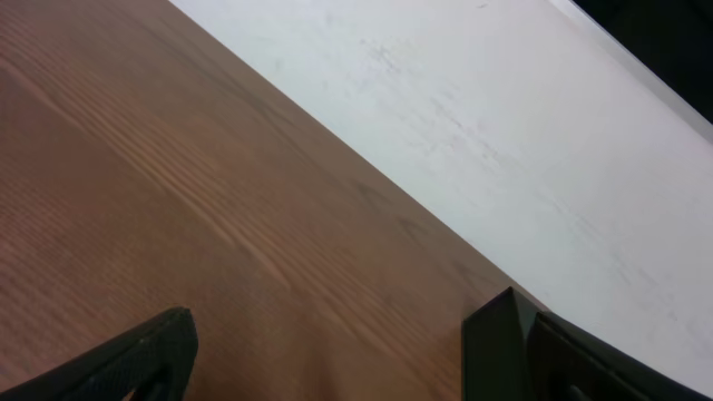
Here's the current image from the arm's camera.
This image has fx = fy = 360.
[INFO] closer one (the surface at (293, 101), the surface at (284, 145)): The surface at (284, 145).
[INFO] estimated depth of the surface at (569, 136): 58 cm.
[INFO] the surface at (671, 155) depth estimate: 56 cm.
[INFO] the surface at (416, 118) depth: 62 cm.
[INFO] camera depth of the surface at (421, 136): 63 cm.
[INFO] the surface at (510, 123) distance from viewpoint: 59 cm.
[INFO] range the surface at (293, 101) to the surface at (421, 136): 23 cm.
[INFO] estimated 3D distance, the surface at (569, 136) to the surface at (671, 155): 15 cm.
